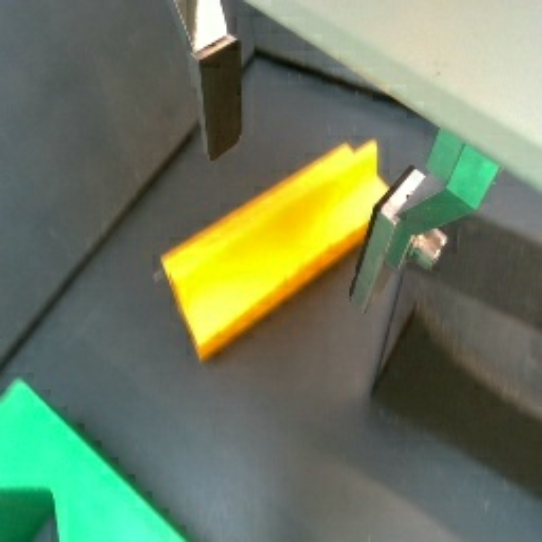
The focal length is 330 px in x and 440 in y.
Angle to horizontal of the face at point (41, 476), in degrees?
1°
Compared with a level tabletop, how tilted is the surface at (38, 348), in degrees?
0°
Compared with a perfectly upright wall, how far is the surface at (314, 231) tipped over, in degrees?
73°
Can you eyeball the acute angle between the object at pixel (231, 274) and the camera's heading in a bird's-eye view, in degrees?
57°
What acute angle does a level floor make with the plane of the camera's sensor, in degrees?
36°
